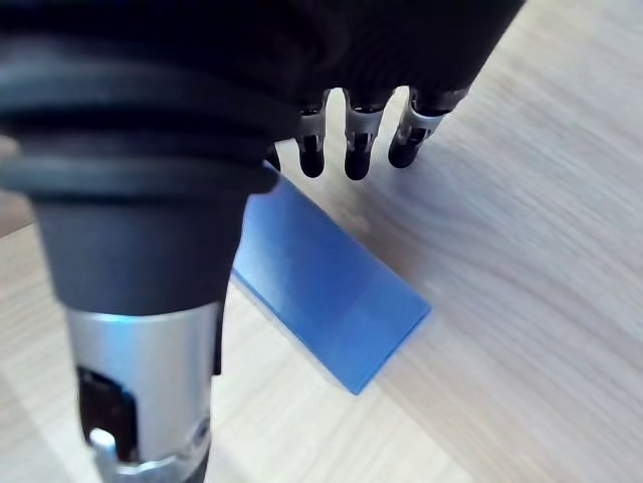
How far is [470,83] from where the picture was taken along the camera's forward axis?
0.250 ft

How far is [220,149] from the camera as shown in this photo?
4.9cm

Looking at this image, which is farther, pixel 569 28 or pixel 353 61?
pixel 569 28

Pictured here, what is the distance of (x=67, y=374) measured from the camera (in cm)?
25.3

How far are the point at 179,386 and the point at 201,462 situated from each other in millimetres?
22

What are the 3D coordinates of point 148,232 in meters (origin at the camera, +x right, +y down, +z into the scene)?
(-0.026, -0.003, 0.047)

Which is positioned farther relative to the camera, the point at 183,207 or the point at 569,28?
the point at 569,28

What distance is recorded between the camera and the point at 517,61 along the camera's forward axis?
0.11m

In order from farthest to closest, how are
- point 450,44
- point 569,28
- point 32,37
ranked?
1. point 569,28
2. point 450,44
3. point 32,37

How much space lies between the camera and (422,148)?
14.7 centimetres

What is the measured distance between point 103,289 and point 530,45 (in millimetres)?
154

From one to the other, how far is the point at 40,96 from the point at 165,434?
0.189 ft

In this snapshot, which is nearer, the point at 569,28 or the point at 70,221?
the point at 70,221

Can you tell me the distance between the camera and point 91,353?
52mm

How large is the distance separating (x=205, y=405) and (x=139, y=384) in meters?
0.02

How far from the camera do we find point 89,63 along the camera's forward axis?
0.129ft

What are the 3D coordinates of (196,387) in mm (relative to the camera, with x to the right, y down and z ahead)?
(-24, 27, 61)

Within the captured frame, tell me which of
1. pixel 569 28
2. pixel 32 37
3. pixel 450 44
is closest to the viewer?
pixel 32 37

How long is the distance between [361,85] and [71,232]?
2.51 inches

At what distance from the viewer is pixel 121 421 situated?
0.05 metres

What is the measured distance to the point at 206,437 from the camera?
66mm

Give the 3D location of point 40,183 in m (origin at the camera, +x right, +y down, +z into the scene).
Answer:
(-0.040, -0.010, 0.044)
